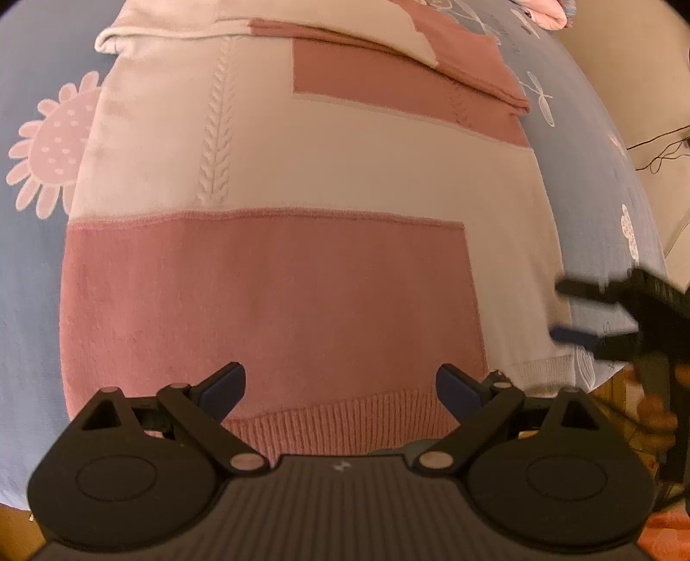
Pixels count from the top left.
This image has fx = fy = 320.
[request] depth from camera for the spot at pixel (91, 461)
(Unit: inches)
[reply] 1.8 in.
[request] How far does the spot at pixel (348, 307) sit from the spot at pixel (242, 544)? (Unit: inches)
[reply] 6.9 in.
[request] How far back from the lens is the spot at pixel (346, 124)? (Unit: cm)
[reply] 23.1 cm.
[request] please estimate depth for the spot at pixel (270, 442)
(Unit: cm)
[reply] 17.7 cm.
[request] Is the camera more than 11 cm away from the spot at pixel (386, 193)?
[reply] Yes.
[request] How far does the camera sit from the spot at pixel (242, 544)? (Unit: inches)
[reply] 1.4 in.
